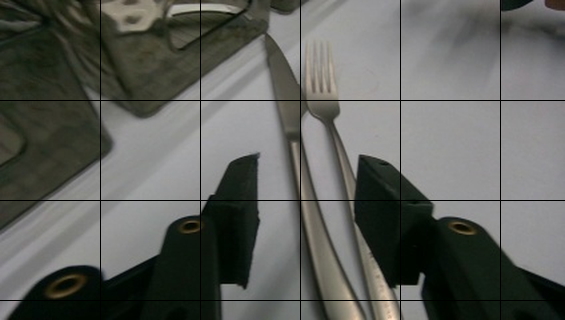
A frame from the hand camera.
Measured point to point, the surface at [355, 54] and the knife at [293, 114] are 0.10 metres apart.
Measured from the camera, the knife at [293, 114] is 0.20 metres away.
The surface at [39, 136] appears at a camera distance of 0.13 metres.
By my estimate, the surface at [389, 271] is 0.08 metres from the camera.
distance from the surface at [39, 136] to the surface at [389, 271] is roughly 0.16 metres
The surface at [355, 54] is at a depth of 0.26 metres.
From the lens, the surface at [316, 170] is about 0.18 metres away.
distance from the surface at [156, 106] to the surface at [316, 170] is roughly 0.11 metres
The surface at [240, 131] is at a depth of 0.19 metres.
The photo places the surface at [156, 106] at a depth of 0.19 metres.
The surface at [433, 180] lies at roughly 0.18 metres from the camera.
